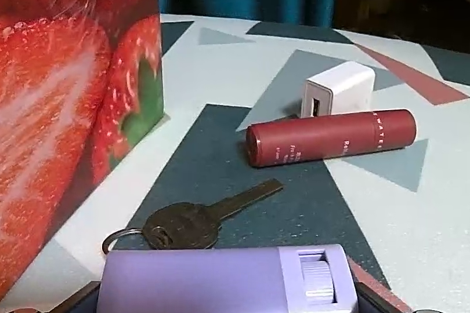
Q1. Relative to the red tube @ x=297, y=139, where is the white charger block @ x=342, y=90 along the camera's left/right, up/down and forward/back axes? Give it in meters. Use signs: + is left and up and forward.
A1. (-0.030, 0.032, 0.017)

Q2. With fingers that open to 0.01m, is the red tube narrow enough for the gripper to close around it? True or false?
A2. false

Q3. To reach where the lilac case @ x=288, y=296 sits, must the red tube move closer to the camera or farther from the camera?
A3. closer

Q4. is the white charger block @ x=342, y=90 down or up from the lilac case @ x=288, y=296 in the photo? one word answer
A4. up

